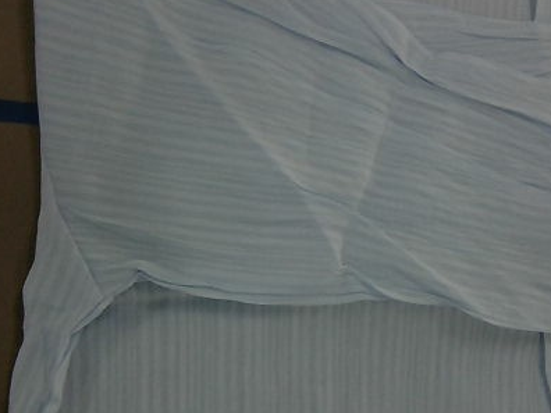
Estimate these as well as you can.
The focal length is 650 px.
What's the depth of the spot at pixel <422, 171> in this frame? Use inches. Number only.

12.4

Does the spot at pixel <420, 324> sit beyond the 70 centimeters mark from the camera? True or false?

False.

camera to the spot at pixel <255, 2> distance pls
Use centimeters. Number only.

31.9

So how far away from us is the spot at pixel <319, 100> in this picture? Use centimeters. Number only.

31.3

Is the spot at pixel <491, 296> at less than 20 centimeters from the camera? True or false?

False.

